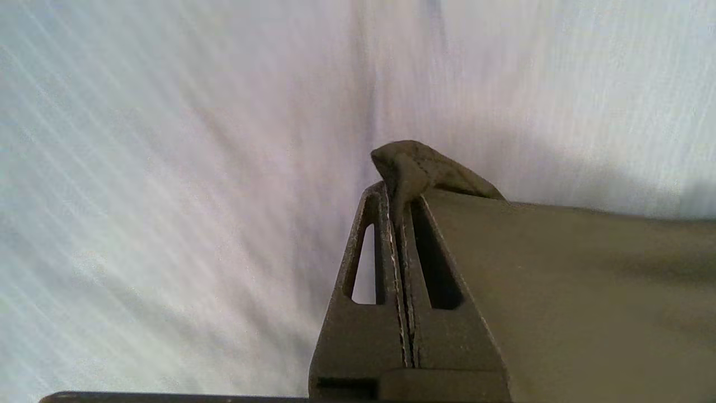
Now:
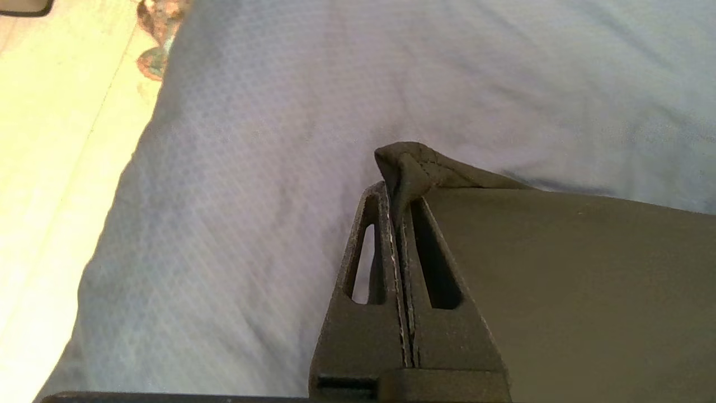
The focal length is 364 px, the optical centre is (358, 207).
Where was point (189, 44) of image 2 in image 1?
out of view
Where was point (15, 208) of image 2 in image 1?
out of view
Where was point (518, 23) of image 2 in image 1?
out of view
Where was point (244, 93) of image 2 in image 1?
out of view
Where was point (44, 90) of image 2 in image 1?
out of view
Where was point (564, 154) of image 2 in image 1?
out of view
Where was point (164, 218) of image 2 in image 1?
out of view
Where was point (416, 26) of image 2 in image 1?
out of view
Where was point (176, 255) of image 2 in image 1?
out of view
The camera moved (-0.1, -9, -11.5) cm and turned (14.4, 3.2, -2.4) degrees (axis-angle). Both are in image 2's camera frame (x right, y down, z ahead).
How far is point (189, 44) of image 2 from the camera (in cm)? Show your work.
Match in image 1: out of view, so can't triangulate
Estimated depth ≈ 26.6 cm
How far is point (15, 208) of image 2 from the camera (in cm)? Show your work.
Match in image 1: out of view, so can't triangulate
Estimated depth ≈ 75.3 cm
